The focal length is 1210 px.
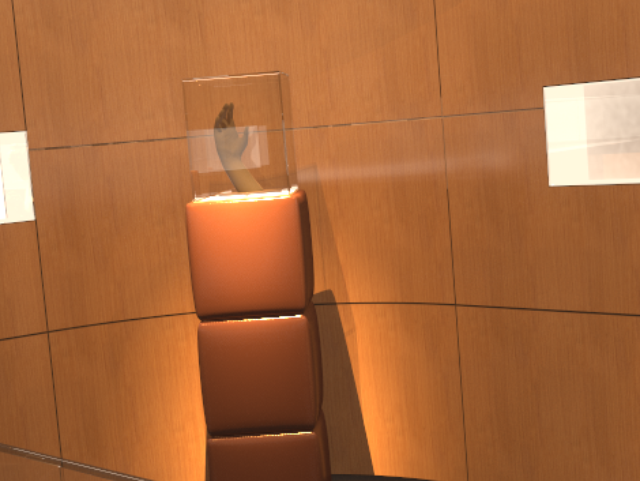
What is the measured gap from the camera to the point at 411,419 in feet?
18.3

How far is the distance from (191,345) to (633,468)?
217 cm

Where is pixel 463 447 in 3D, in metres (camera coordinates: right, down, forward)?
(0.65, 0.93, 5.42)

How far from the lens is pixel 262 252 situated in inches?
193

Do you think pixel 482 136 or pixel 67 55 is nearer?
pixel 482 136

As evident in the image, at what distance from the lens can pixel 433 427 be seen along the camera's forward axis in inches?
217

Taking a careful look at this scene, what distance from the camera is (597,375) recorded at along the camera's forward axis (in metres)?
4.86

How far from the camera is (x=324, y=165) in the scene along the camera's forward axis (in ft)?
18.5

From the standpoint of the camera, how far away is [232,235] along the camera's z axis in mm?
4909

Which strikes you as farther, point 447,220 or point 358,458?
point 358,458

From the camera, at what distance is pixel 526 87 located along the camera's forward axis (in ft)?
16.2

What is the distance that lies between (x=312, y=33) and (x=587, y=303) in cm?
180

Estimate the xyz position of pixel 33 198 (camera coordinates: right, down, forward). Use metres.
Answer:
(-1.30, -0.19, 5.51)

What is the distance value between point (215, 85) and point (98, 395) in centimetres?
169

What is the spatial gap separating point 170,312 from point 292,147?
44.5 inches

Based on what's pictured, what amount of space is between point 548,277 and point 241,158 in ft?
4.44

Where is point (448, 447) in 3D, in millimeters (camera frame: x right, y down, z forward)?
(587, 944, 5478)

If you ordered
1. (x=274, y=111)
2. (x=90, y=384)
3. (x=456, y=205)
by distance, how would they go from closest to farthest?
(x=274, y=111) → (x=456, y=205) → (x=90, y=384)

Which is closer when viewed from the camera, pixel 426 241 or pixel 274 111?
pixel 274 111

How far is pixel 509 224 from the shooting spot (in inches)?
200

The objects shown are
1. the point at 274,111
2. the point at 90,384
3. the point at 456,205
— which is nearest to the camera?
the point at 274,111

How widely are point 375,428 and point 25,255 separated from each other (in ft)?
5.91

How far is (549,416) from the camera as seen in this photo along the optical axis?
16.6 ft
